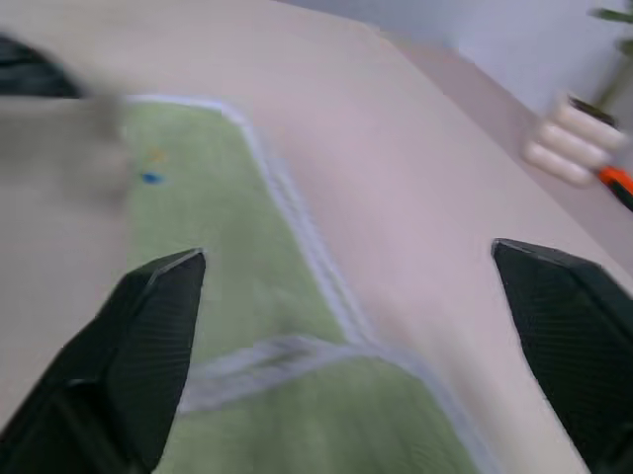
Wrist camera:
Q1. Estimate how far the surface at [140, 161] lies from the surface at [565, 160] in the physical scene. (Unit: inches) Leave out the unit.
A1. 18.8

Q2. Estimate how far the surface at [183, 286] lies from the surface at [137, 443] in the physical scene. (Unit: inches) Leave out the unit.
A2. 1.3

Q3. Estimate how far the surface at [285, 436] lies from the surface at [497, 250] in the physical scene. (Unit: inches) Leave out the unit.
A3. 4.2

Q4. In terms of depth, which comes first from the camera: the surface at [565, 160] or the surface at [183, 286]?
A4. surface at [183, 286]

Q5. What depth does the camera see the surface at [285, 436] at? (Unit: inches) Leave out the unit.
A5. 5.9

Q6. Is it the surface at [140, 161] or the surface at [128, 455] that's closer to the camera?
A6. surface at [128, 455]

Q7. what is distance of the surface at [137, 443] to the camera
(Unit: inches) Leave out the unit.
A7. 2.5

